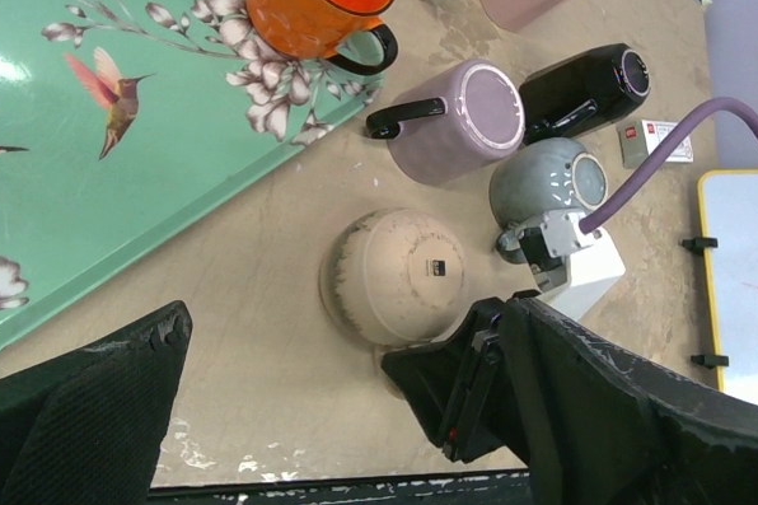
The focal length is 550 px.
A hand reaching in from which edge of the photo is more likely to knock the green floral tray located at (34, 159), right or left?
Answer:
Left
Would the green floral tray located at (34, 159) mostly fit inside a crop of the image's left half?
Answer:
Yes
